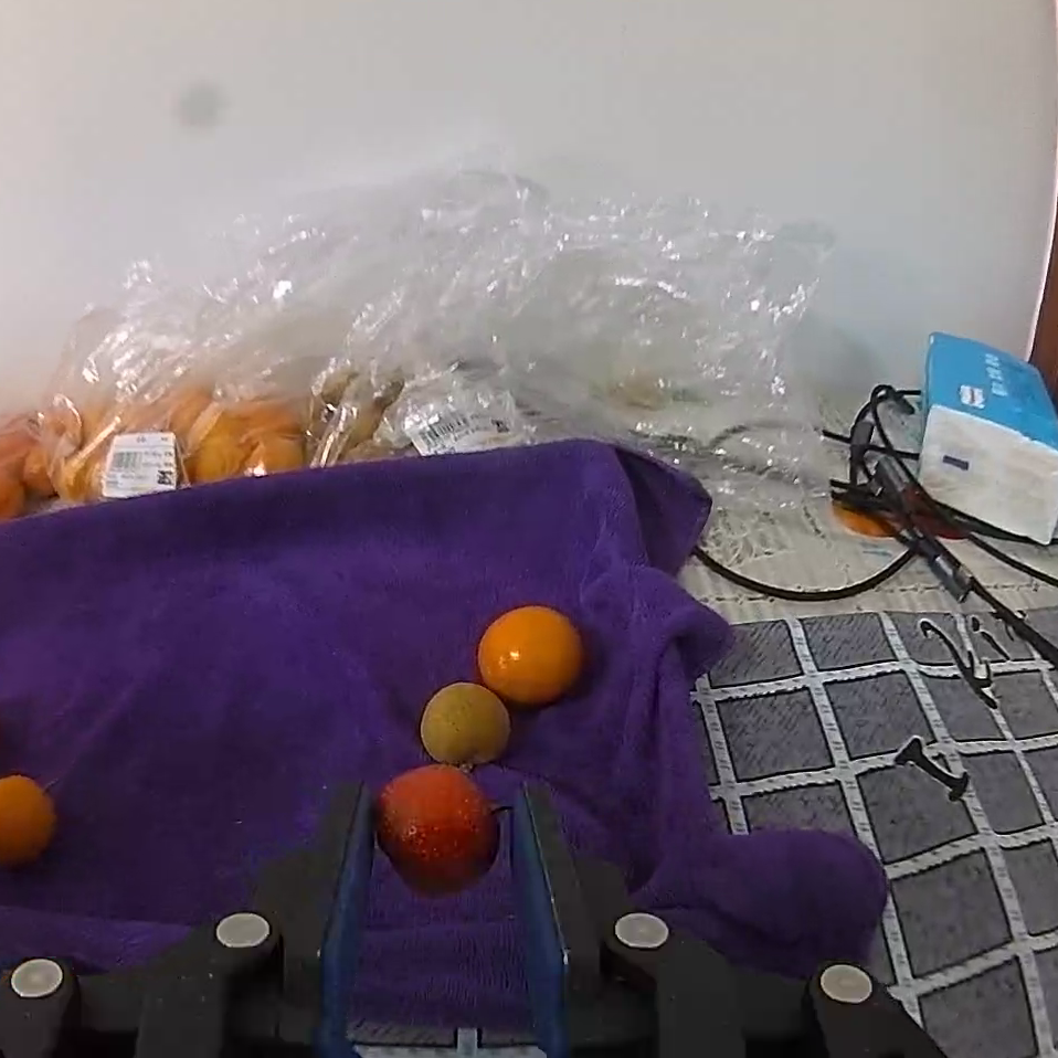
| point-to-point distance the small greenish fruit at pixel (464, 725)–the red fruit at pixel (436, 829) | 10cm. |
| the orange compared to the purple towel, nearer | The orange. |
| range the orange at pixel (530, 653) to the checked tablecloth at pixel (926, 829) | 15cm. |
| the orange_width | 3cm. |
